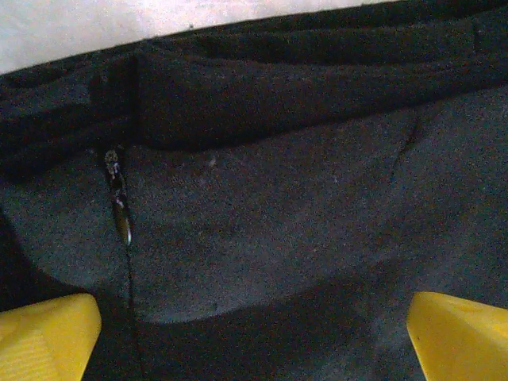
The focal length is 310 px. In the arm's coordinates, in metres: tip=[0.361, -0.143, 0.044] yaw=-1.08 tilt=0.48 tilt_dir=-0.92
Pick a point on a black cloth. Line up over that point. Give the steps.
Black cloth: at (316, 160)
Where the gripper would land: (230, 280)
Gap right in the picture ≈ 0.033 m
Gap up in the picture ≈ 0.037 m
Picture right, in the arm's axes = (cos(yaw), sin(yaw)) = (cos(-1.08), sin(-1.08)) = (0.471, -0.882)
Picture up, in the arm's axes = (-sin(yaw), cos(yaw)) = (0.882, 0.471)
Move = gap right × picture right + gap up × picture up = 0.033 × (0.471, -0.882) + 0.037 × (0.882, 0.471) = (0.048, -0.012) m
Goal = tip + move = (0.361, -0.143) + (0.048, -0.012) = (0.409, -0.155) m
Length of the move = √(0.048² + (-0.012)²) = 0.049 m
Lined up before the move (within 0.02 m)? 0.049 ≥ 0.02, so no
